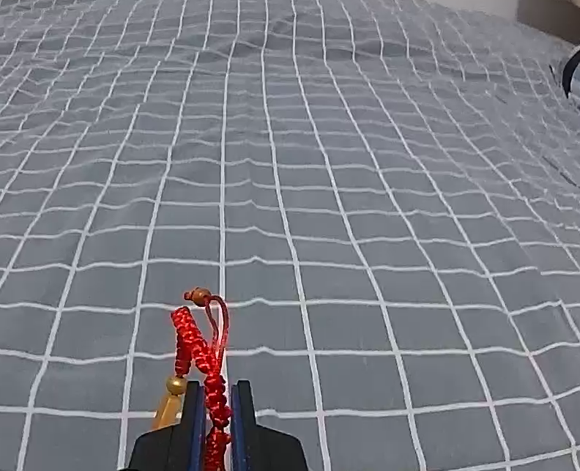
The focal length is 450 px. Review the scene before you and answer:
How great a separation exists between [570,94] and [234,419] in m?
0.898

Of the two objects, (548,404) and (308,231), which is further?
(308,231)

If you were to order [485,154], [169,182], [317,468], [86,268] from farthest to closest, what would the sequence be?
[485,154] > [169,182] > [86,268] > [317,468]

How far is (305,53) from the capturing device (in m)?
0.684

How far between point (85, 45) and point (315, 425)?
70.6cm

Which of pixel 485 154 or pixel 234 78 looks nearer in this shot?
pixel 485 154

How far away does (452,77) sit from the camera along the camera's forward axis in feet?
2.259

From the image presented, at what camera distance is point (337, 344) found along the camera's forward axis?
24.5 cm

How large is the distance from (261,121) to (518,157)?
311 mm

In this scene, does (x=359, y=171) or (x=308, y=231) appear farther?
(x=359, y=171)

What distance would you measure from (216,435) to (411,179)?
13.67 inches

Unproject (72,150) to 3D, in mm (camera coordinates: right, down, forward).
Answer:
(-211, -89, 405)

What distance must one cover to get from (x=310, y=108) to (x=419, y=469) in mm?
428

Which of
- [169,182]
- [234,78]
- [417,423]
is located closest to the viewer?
[417,423]

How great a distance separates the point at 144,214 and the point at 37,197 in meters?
0.104

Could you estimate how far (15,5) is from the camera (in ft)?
2.519

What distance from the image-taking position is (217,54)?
0.648 metres

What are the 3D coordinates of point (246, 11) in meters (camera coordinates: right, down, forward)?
(-0.064, -0.400, 0.732)

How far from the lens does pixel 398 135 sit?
0.495m

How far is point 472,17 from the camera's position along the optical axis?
882 millimetres

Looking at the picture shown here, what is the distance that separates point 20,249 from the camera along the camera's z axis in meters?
0.279

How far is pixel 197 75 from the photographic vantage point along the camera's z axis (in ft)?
1.918

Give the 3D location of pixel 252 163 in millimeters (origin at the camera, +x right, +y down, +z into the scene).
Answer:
(-33, -66, 410)
